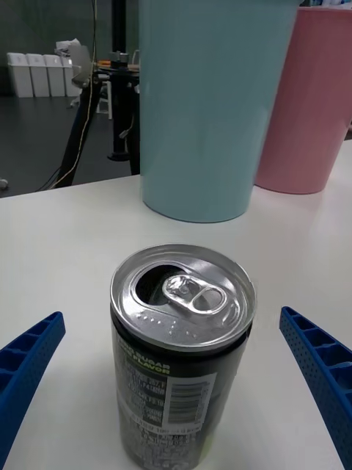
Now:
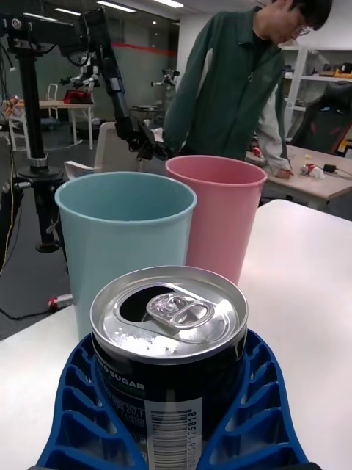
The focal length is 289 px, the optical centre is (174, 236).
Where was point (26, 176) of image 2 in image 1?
[106, 70]
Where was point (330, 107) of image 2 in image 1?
out of view
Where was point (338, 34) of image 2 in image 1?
out of view
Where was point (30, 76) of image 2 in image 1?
out of view
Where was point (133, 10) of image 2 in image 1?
out of view
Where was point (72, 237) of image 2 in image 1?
[149, 21]
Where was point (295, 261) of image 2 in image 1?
out of view
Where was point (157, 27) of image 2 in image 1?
out of view
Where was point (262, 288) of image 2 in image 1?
out of view
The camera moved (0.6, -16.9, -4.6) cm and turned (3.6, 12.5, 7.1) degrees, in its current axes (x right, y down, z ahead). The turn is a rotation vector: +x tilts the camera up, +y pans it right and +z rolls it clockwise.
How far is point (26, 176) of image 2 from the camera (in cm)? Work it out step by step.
Match in image 1: (106, 70)
Lens distortion: small
With the camera's turn undone = (106, 70) rotated by (-3.6, -12.5, -7.1) degrees = (18, 94)
Shift in y = 94 - 176 = -82 px
Pixels from centre = 94 - 236 = -142 px
Depth = (focal length × move down - pixels from centre × move ahead) / shift = (289 × (-16.9) - (-142) × (-4.6)) / (-82) = (-4884.1 - 653.2) / (-82) = -5537.3 / (-82) = 67.5 cm
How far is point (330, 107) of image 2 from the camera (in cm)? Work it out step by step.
Match in image 1: out of view, so can't triangulate
Depth ≈ 274.8 cm
